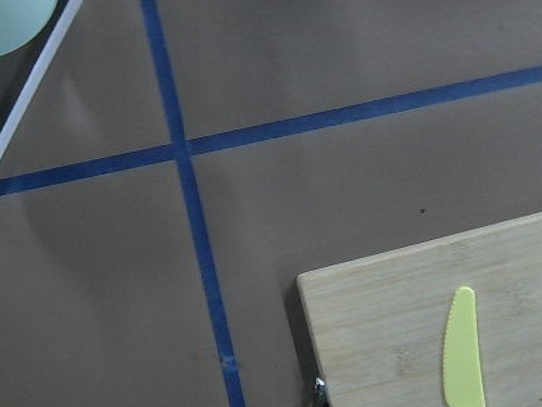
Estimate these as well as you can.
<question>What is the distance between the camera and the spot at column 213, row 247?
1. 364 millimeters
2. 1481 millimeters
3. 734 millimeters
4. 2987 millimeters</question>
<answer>1</answer>
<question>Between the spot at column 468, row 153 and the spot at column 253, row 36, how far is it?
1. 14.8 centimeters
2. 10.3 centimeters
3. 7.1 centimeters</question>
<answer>1</answer>
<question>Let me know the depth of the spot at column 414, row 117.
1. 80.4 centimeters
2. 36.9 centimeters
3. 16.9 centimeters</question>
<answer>2</answer>
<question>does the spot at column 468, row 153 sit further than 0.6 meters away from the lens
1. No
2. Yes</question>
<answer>1</answer>
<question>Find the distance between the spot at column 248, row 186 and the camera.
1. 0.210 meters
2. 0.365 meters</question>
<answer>2</answer>
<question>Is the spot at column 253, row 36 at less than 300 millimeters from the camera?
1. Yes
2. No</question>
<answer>2</answer>
